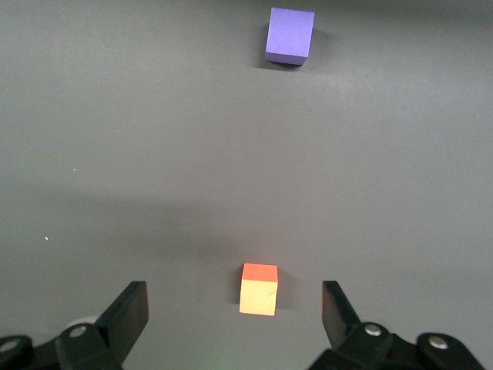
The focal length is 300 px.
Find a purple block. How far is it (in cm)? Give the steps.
Pixel: (290, 35)
Edges: (267, 34), (311, 39)
Apparent size = sqrt((311 - 267)^2 + (39 - 34)^2) = 44 px
Actual size ≈ 6.3 cm
Depth = focal length * actual size / apparent size = 300 * 6.3 / 44 = 43.0 cm
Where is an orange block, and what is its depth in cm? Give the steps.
Pixel: (258, 289)
Edges: (256, 314), (261, 265)
Apparent size = sqrt((261 - 256)^2 + (314 - 265)^2) = 49 px
Actual size ≈ 8.3 cm
Depth = focal length * actual size / apparent size = 300 * 8.3 / 49 = 50.8 cm
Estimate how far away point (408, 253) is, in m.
0.527
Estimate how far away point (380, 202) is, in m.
0.514
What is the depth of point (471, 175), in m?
0.496
